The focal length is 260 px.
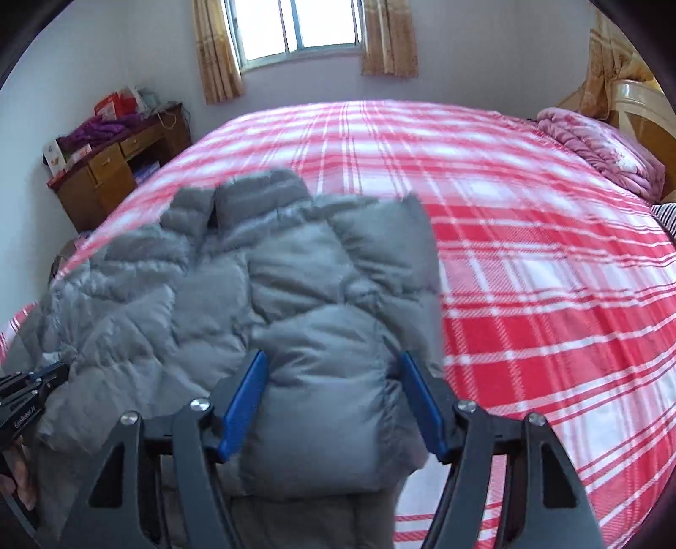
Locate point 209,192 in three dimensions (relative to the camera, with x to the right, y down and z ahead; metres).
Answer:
(-0.149, -0.119, 0.283)

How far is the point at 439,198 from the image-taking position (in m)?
0.30

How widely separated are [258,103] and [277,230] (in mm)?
1977

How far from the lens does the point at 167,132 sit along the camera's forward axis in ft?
4.71

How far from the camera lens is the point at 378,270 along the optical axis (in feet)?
0.51

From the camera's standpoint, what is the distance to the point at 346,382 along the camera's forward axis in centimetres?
11.6

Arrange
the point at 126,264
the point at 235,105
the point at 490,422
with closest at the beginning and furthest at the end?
1. the point at 490,422
2. the point at 126,264
3. the point at 235,105

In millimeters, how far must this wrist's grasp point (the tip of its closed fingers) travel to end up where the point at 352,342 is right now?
14

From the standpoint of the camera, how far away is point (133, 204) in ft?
1.45

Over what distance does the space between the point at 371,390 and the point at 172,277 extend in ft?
0.71

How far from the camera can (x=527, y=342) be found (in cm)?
15.7

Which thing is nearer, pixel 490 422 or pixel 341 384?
pixel 490 422

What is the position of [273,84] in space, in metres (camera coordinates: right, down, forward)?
(-0.416, -1.517, 1.460)

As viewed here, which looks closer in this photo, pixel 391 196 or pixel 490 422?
pixel 490 422

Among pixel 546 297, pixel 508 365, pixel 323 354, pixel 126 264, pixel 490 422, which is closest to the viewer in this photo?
pixel 490 422

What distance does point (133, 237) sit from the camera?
267 millimetres

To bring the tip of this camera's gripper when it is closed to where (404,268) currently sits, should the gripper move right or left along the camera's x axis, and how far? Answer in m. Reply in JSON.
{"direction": "right", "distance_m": 0.045}

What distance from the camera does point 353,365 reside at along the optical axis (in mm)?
122

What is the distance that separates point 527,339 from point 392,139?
47.6 centimetres

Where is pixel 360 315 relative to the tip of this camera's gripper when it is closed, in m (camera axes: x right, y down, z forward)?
(0.016, -0.021, 0.012)

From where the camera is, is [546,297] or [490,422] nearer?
[490,422]

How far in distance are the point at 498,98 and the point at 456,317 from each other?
2131 mm

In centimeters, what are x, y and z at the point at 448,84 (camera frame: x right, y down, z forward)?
(84.9, -145.8, 128.1)

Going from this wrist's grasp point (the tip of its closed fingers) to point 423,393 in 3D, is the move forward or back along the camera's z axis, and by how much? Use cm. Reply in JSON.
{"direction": "back", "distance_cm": 4.5}

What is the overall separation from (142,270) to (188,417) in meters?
0.23

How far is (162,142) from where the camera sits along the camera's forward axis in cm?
144.8

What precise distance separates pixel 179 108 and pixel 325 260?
90.84 inches
